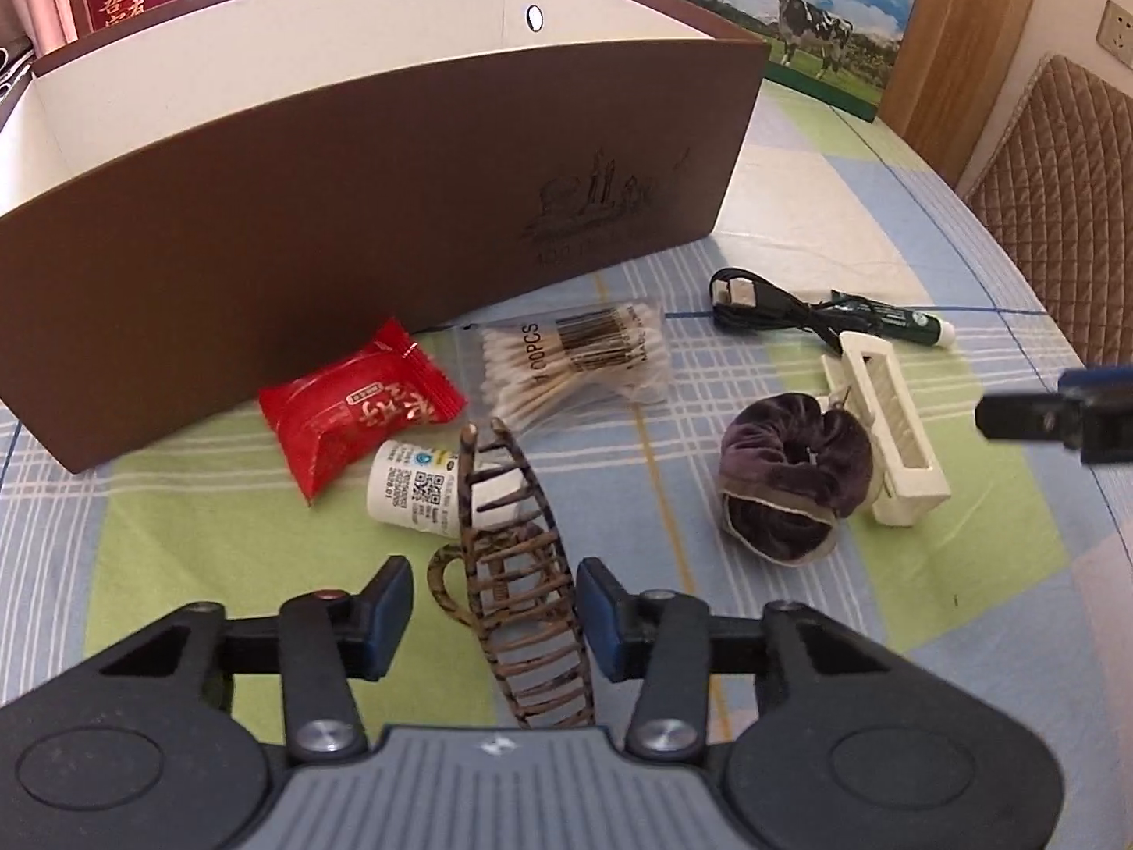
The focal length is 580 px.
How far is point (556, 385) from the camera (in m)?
0.214
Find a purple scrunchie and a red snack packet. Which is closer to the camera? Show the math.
Purple scrunchie: at (790, 490), depth ≈ 16.2 cm
Red snack packet: at (361, 404), depth ≈ 19.9 cm
Comparison: 16.2 < 19.9
Closer to the camera: purple scrunchie
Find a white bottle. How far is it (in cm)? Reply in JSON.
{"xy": [412, 496], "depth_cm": 18.0}
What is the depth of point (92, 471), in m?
0.204
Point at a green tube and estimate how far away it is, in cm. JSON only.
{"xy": [892, 318], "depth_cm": 25.9}
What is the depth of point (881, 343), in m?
0.225
